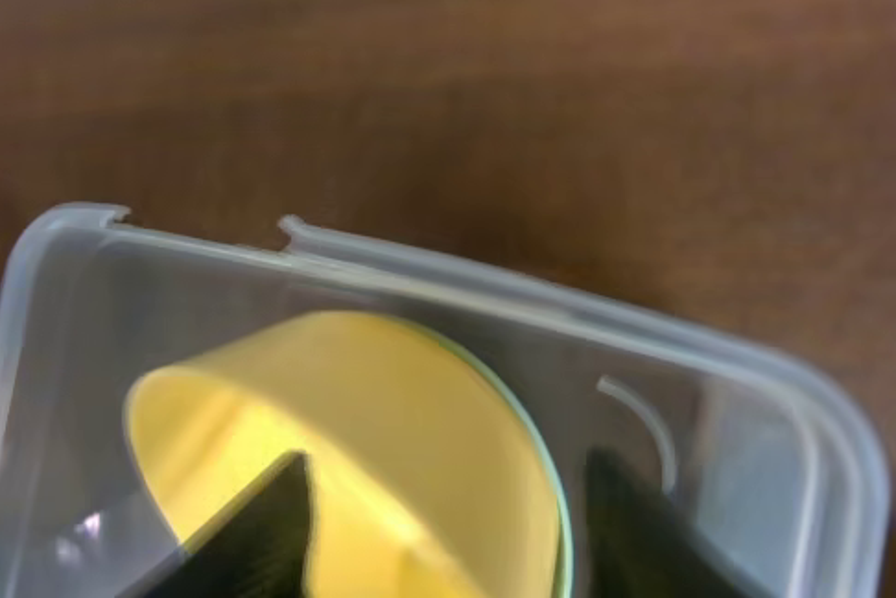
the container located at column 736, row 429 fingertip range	5.0 in
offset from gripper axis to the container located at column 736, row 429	right by 3.6 in; down by 2.0 in
